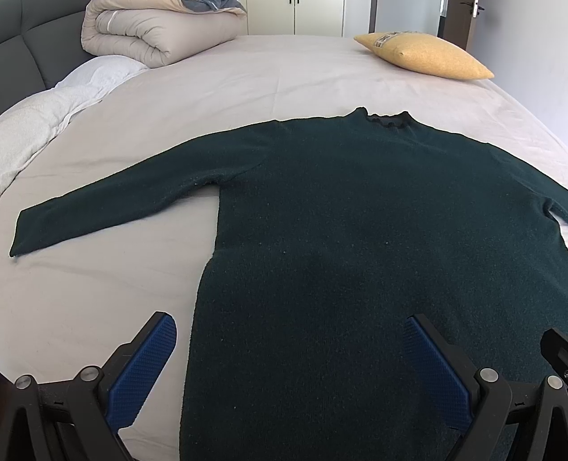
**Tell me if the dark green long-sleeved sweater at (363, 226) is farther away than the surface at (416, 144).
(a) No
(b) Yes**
(a) No

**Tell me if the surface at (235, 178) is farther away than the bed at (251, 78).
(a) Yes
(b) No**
(b) No

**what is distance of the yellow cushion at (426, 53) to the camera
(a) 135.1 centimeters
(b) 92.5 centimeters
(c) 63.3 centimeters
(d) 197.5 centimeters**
(c) 63.3 centimeters

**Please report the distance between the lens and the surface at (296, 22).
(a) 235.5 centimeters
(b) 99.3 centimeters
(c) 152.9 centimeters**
(c) 152.9 centimeters

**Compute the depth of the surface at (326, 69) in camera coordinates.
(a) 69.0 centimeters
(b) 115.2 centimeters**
(a) 69.0 centimeters

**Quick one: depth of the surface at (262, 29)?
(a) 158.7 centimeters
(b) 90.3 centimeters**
(a) 158.7 centimeters

